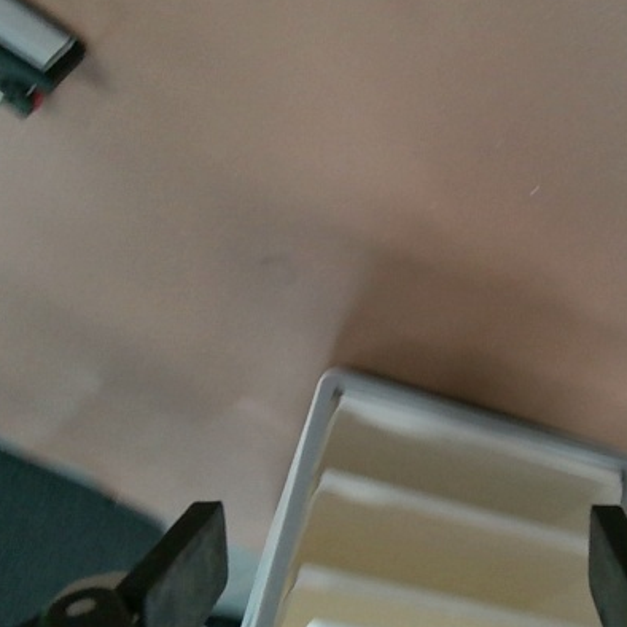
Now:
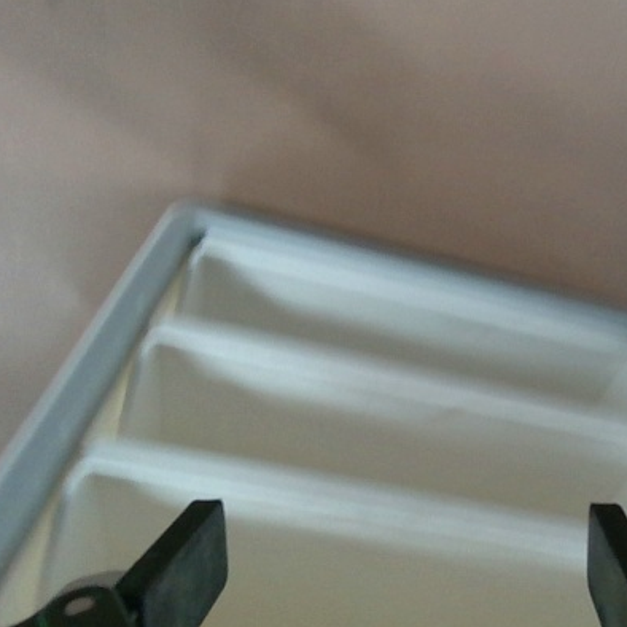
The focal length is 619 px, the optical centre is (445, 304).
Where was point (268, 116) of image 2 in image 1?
[393, 333]
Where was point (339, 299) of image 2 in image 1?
[424, 435]
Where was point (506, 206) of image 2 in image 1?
[544, 393]
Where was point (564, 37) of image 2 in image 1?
[597, 326]
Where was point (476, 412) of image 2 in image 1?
[509, 534]
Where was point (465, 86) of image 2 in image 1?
[528, 338]
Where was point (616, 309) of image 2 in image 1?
[609, 450]
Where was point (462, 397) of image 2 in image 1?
[502, 527]
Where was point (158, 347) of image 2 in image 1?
[321, 493]
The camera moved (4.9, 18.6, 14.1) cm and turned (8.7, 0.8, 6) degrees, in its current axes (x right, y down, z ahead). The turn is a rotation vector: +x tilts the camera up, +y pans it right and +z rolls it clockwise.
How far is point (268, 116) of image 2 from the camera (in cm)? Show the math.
In image 1: (393, 333)
Lens distortion: small
Corrected for the turn = (393, 333) rotated by (-8.7, -0.8, -6) degrees = (392, 434)
Parallax in y = 434 - 116 = 318 px
Pixels from centre = 434 - 304 = 130 px
Depth = (focal length * move down - pixels from centre * move ahead) / parallax = (619 * 18.6 - 130 * 14.1) / 318 = (11513.4 - 1833) / 318 = 9680.4 / 318 = 30.4 cm
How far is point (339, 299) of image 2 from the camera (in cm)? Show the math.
In image 1: (424, 435)
Lens distortion: small
Corrected for the turn = (424, 435) rotated by (-8.7, -0.8, -6) degrees = (434, 539)
Parallax in y = 539 - 299 = 240 px
Pixels from centre = 539 - 304 = 235 px
Depth = (focal length * move down - pixels from centre * move ahead) / parallax = (619 * 18.6 - 235 * 14.1) / 240 = (11513.4 - 3313.5) / 240 = 8199.9 / 240 = 34.2 cm
